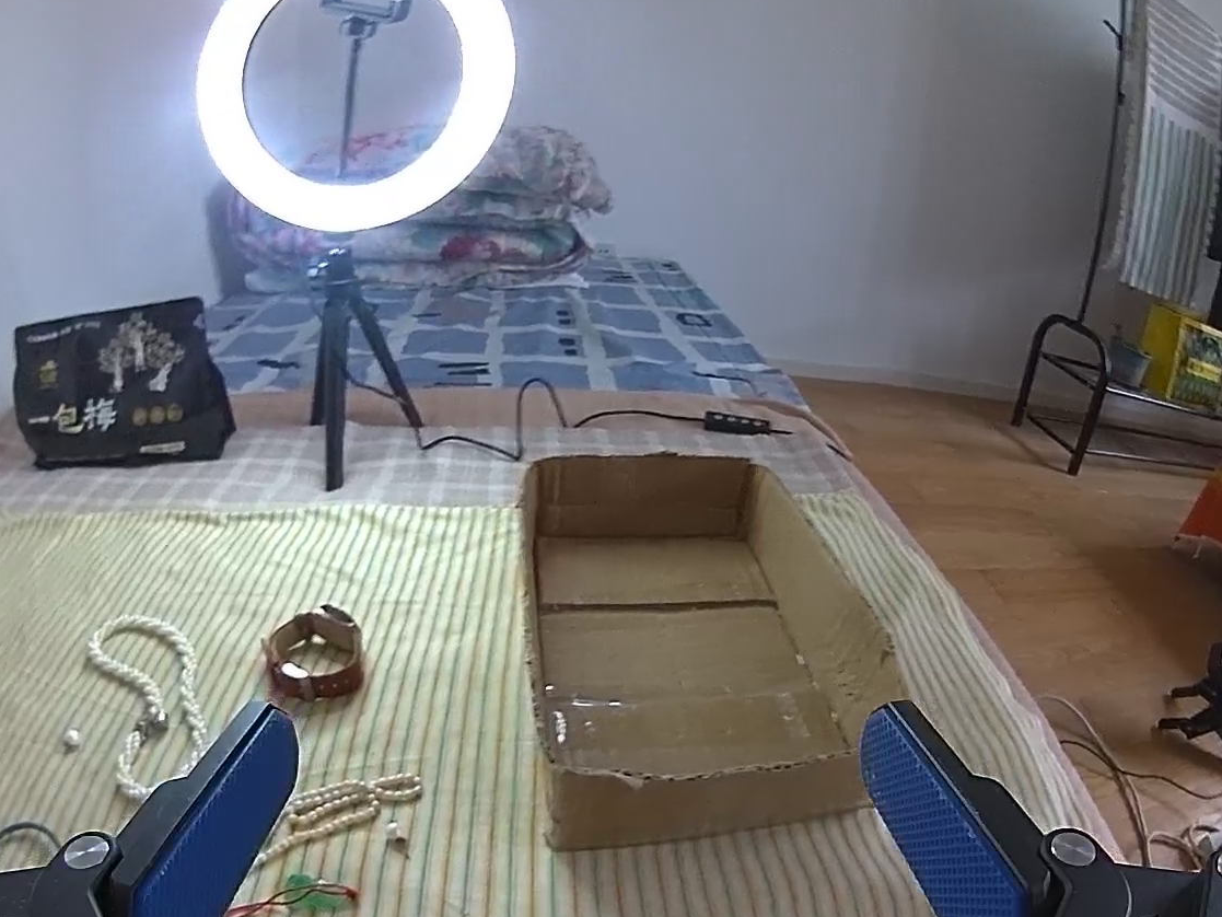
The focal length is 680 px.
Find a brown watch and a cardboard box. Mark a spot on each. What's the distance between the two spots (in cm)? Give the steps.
Brown watch: pixel (328, 625), depth ≈ 37.0 cm
Cardboard box: pixel (711, 670), depth ≈ 37.0 cm
Difference across the image ≈ 22.2 cm
Depth difference = 37.0 - 37.0 = 0.0 cm
Straight-line distance = √(difference across the image² + depth difference²) = √(22.2² + 0.0²) = 22.2 cm
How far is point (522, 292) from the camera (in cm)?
123.3
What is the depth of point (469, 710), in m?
0.340
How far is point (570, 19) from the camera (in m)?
1.350
